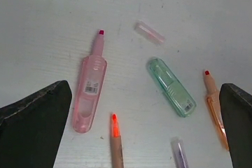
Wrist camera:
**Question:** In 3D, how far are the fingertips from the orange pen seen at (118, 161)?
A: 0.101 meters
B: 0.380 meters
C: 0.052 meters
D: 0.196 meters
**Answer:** D: 0.196 meters

